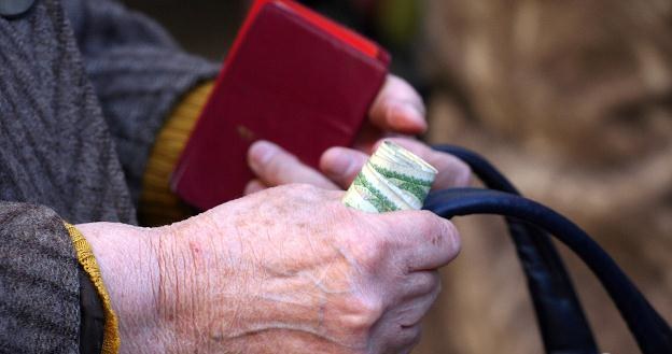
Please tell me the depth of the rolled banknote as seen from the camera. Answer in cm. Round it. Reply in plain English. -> It's 54 centimetres away.
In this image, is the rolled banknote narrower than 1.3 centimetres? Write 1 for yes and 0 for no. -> 0
